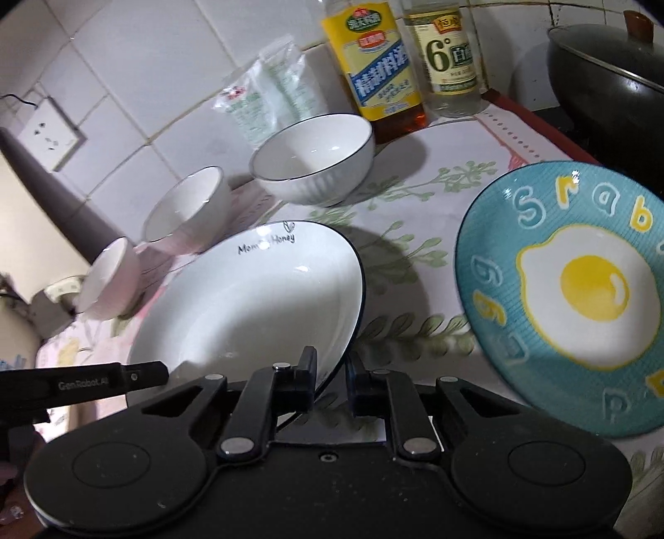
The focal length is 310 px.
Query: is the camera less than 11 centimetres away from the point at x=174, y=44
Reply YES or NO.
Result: NO
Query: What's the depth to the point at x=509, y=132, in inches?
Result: Approximately 10.2 inches.
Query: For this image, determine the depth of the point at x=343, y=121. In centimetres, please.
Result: I'd say 28.1 centimetres.
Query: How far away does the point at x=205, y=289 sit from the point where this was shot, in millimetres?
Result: That's 236 millimetres.
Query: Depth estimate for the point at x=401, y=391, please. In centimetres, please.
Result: About 8.3 centimetres.
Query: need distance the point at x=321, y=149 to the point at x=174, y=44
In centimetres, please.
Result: They're about 22.3 centimetres apart.
